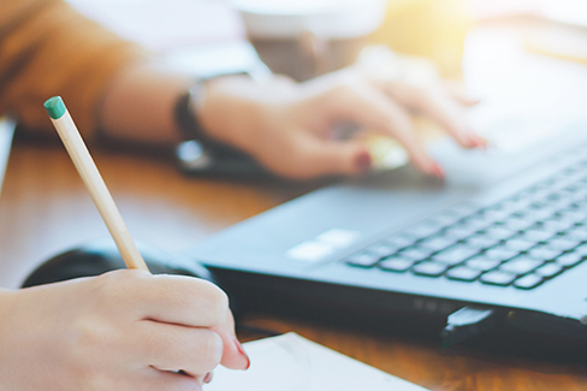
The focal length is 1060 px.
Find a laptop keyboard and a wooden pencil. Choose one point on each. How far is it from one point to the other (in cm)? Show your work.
Laptop keyboard: at (519, 227), depth ~ 61.9 cm
Wooden pencil: at (94, 182), depth ~ 48.4 cm
Gap in the image plane ~ 23.9 cm
Depth gap = 61.9 - 48.4 = 13.5 cm
Straight-line distance = sqrt(gap in the image plane**2 + depth gap**2) = sqrt(23.9**2 + 13.5**2) = 27.4 cm
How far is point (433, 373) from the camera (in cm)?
53.4
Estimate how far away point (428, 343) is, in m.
0.560
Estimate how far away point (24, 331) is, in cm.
49.5
